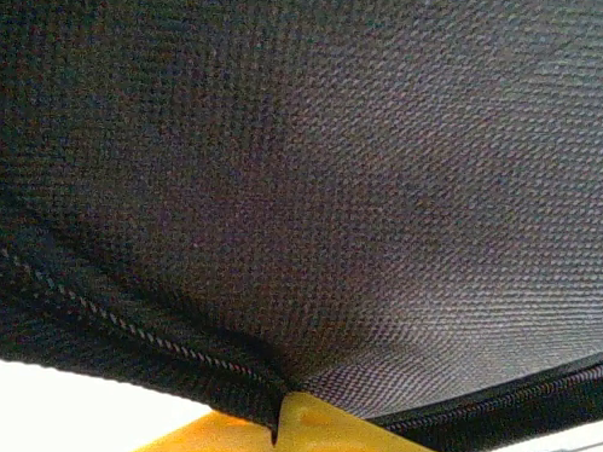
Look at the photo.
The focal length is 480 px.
Q: Quick one: depth of the point at (529, 125)? Answer in centimeters. Tell me briefly.
A: About 7.5 cm from the camera.
Q: Distance of the point at (276, 200) from the lens? Answer in centimeters. Tell me briefly.
A: The depth is 7.3 cm.
Q: In this picture, how far from the camera is the point at (193, 433)? Answer in centimeters. Tell me briefly.
A: Roughly 7.3 cm.
Q: Please give distance of the point at (471, 139) from the point at (193, 433). Answer in centimeters. Tell me briefly.
A: Around 6.3 cm.
